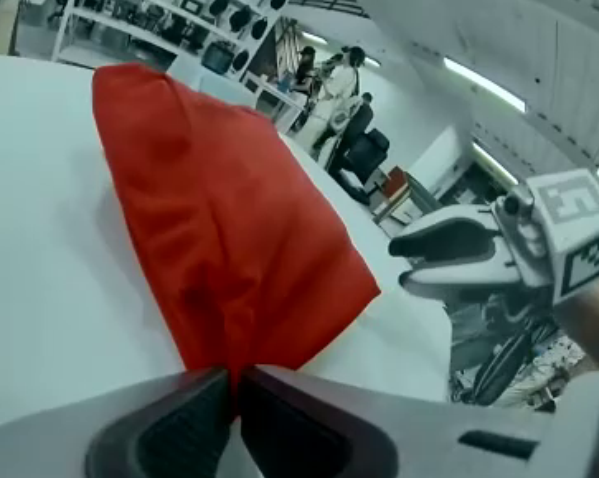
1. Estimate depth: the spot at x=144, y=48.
2.81 m.
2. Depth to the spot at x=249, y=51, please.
2.48 m.
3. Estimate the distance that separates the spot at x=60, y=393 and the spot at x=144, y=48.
4.67 m.
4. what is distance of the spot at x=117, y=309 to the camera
0.10 m.
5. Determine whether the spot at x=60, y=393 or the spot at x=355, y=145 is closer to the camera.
The spot at x=60, y=393.
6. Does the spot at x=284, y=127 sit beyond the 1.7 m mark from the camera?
Yes.
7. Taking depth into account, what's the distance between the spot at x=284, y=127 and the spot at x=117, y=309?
4.10 m.
